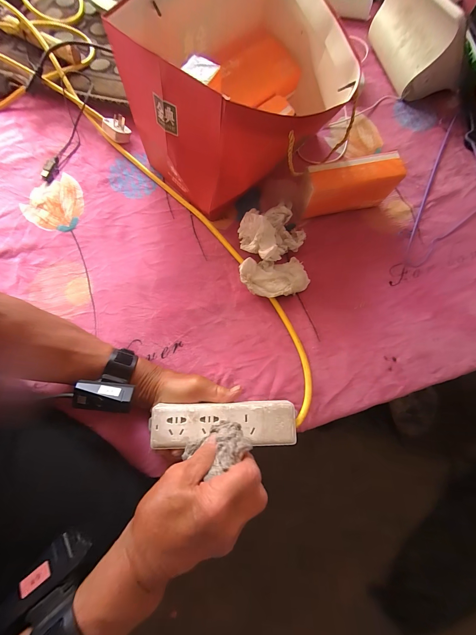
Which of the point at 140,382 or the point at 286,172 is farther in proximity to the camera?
the point at 286,172

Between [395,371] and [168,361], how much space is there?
35.3cm

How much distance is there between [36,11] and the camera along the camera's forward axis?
1.778ft

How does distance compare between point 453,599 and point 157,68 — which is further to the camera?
point 453,599

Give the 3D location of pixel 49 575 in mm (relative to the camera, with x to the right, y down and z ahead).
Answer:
(-164, 224, 224)

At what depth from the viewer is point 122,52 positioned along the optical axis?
0.319 metres

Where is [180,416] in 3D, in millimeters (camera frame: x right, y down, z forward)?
(-75, 128, 335)

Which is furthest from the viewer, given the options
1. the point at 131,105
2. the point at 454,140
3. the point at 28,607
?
the point at 454,140

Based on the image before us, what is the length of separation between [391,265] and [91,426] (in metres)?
0.550

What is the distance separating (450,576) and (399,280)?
3.266ft

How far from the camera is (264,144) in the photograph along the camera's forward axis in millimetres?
338

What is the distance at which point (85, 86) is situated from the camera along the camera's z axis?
0.514 metres

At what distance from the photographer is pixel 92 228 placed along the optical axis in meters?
0.460

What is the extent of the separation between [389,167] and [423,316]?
0.807 ft

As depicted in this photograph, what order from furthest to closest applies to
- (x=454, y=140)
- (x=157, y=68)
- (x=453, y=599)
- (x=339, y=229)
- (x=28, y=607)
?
(x=453, y=599)
(x=454, y=140)
(x=339, y=229)
(x=157, y=68)
(x=28, y=607)

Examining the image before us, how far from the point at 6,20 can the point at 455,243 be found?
0.976m

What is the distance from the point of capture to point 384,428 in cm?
97.4

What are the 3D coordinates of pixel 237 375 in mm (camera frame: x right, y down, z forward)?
(-1, 89, 395)

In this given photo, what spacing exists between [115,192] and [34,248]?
0.559 ft

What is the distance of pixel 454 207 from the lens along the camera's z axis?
490 millimetres

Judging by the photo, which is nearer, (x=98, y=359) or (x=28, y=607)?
(x=28, y=607)

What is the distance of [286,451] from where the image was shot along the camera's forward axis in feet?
3.268

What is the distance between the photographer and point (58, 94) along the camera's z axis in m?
0.513
